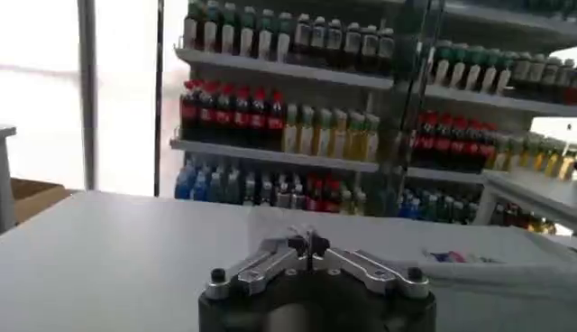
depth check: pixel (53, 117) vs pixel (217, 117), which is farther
Pixel (53, 117)
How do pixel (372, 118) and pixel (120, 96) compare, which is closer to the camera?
Pixel (372, 118)
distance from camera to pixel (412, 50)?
112 cm
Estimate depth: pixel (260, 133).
126 cm
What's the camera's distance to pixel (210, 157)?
148 cm
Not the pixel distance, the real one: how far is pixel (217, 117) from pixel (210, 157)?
32 cm
